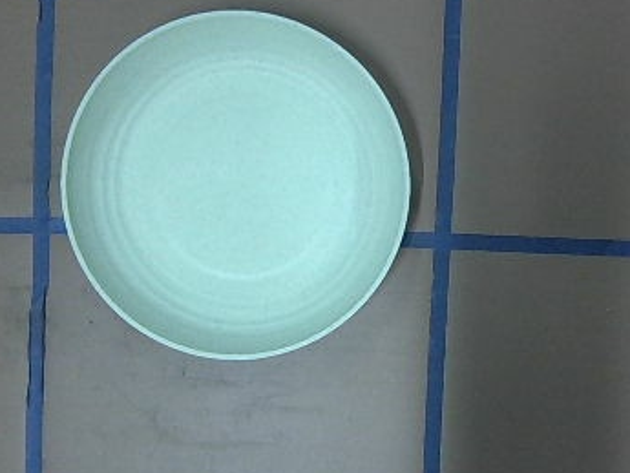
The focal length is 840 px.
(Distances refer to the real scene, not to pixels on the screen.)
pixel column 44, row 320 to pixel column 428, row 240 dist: 0.239 meters
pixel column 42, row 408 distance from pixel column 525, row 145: 0.335 meters
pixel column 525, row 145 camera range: 0.495 meters
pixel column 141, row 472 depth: 0.538 meters
